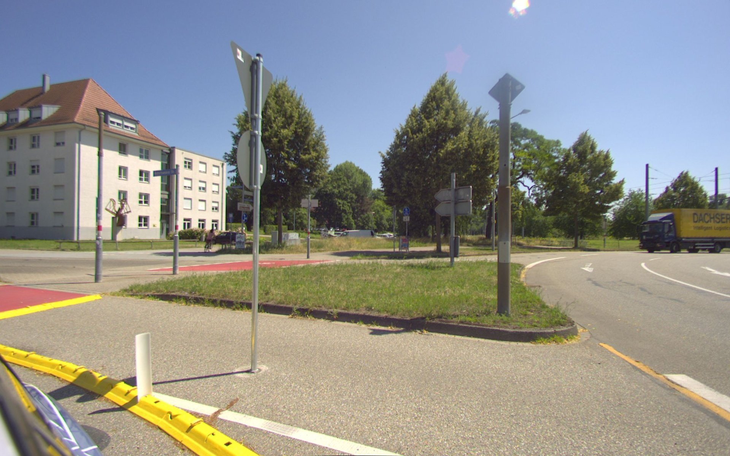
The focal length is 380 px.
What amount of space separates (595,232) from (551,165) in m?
48.9

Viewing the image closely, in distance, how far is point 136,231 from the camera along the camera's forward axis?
44.9 metres

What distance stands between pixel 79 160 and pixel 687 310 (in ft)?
155

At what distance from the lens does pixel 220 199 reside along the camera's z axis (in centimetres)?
5919

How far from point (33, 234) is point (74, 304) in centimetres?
4400

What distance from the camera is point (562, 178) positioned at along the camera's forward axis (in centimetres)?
3827

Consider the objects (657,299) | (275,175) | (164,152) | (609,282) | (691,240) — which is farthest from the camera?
(164,152)

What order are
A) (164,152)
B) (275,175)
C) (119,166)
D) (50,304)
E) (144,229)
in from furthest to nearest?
(164,152) > (144,229) > (119,166) > (275,175) > (50,304)

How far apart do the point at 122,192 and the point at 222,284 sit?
41.9 meters

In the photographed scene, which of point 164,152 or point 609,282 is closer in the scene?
point 609,282

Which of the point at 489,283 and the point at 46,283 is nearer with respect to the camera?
the point at 489,283

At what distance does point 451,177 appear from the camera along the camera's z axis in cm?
2369

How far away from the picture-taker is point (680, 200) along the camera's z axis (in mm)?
50681

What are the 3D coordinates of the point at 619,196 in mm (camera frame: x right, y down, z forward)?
(24157, -2758, 35188)

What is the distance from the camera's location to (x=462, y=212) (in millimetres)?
13623

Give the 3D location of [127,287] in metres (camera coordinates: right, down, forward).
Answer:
(-5.88, 1.51, 9.62)

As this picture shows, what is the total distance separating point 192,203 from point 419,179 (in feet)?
132

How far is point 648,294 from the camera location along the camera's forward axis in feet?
29.3

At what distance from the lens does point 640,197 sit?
7490 centimetres

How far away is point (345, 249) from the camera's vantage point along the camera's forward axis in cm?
2902

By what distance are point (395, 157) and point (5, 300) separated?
71.5 ft

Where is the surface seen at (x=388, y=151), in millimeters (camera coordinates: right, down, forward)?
(2144, -5359, 27872)
